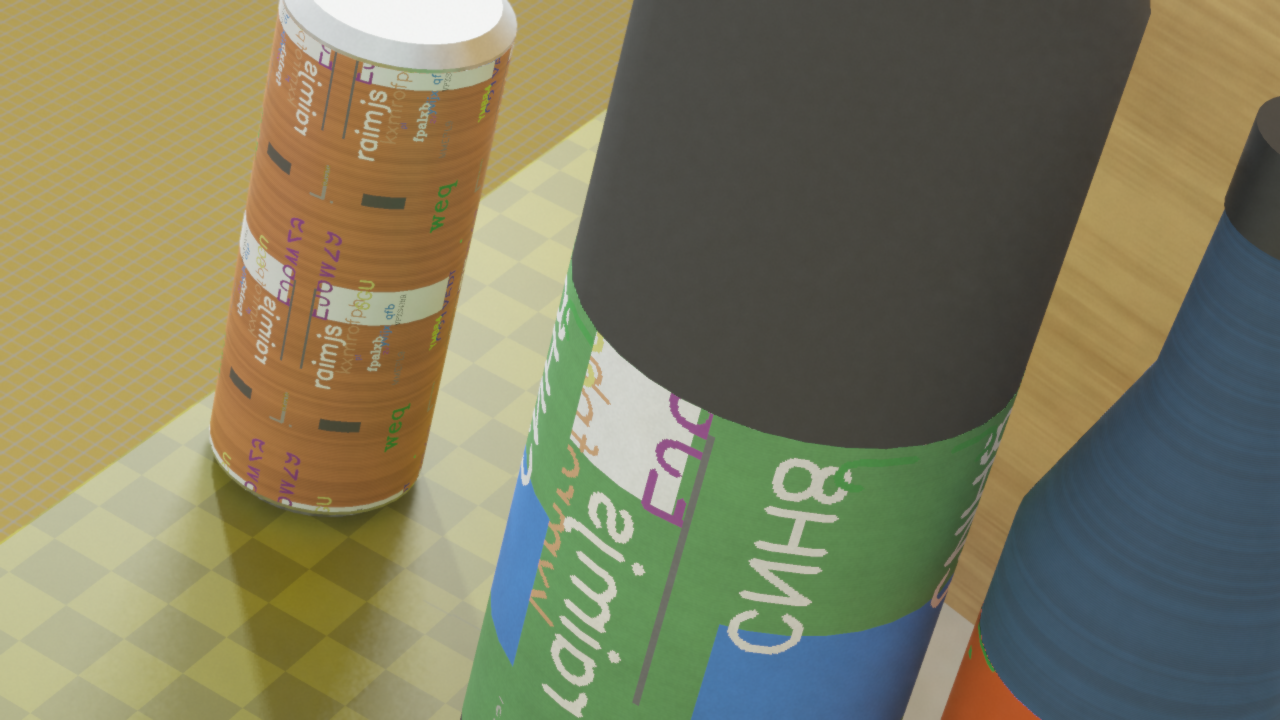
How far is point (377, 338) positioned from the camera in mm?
710

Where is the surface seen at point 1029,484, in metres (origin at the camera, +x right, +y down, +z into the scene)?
(0.093, 0.030, 0.737)

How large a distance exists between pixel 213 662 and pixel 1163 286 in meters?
0.230

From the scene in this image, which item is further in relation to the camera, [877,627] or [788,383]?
[877,627]

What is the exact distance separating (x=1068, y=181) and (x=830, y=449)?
63 millimetres

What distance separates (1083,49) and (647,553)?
0.412 feet

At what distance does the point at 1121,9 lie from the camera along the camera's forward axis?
518 millimetres

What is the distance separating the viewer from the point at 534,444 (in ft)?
1.933

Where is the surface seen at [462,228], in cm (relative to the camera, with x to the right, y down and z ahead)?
(-4.1, -3.0, 70.7)

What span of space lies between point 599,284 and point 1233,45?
178 millimetres

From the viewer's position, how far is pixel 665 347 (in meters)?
0.544

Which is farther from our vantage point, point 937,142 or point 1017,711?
point 1017,711

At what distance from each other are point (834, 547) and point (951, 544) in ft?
0.105

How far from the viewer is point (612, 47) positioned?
278.5 cm

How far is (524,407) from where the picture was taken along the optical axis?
2.617ft

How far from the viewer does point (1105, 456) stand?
21.49 inches

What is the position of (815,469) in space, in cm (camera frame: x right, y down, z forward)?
(3.1, 1.9, 54.7)

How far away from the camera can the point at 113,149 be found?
247.9 centimetres

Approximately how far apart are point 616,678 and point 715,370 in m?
0.075

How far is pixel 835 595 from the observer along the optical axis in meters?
0.566
